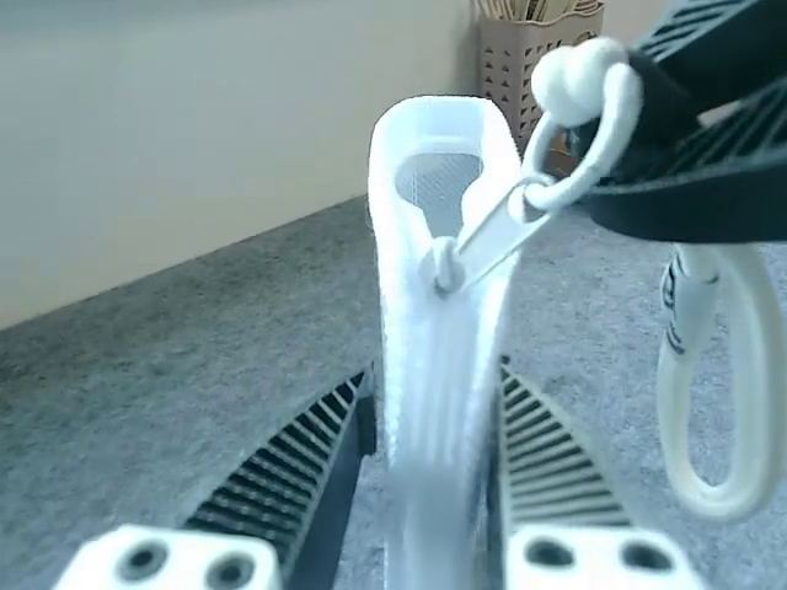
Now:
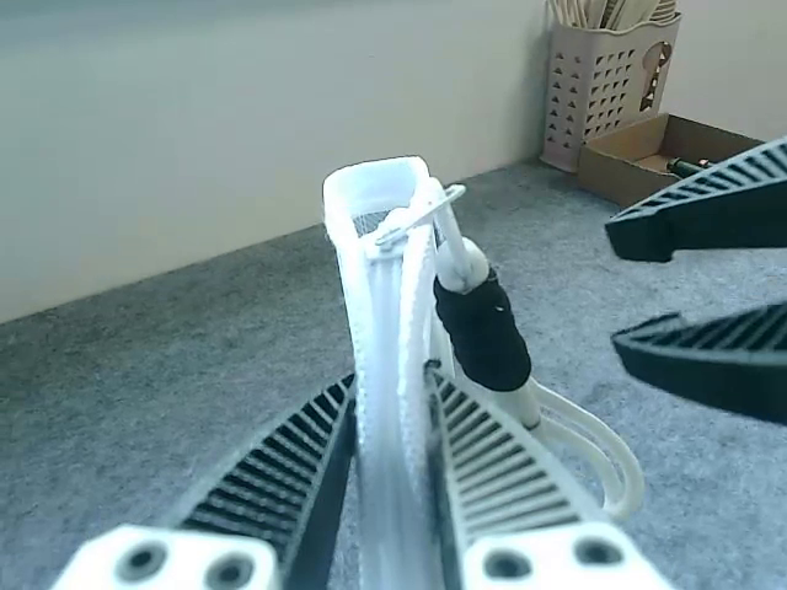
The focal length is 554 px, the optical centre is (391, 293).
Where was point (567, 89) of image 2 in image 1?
[499, 83]
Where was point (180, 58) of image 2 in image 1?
[83, 67]
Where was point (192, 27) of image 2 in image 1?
[94, 33]
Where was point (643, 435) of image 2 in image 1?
[599, 429]
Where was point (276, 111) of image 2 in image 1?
[195, 118]
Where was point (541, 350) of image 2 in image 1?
hidden
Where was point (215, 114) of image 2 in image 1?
[128, 125]
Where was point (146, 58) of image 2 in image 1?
[45, 68]
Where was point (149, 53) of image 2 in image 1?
[48, 63]
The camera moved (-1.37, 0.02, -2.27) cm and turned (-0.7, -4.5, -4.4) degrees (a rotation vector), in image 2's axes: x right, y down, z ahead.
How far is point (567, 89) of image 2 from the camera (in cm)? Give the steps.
Same point in image 1: (499, 83)
Lens distortion: small
Corrected for the turn = (499, 83) rotated by (0.7, 4.5, 4.4) degrees = (562, 82)
Shift in y = 82 - 89 = -7 px, too small to triangulate
Depth by eye ≈ 71.5 cm
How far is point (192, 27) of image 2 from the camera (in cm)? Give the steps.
Same point in image 1: (94, 33)
Lens distortion: small
Corrected for the turn = (94, 33) rotated by (0.7, 4.5, 4.4) degrees = (166, 15)
Shift in x = 166 - 192 = -26 px
Pixels from centre = 166 - 391 = -225 px
Depth = (focal length · move right - pixels from centre · move ahead) / shift = (554 · (-1.37) - (-225) · (-2.27)) / (-26) = (-758.98 - 510.75) / (-26) = -1269.73 / (-26) = 48.8 cm
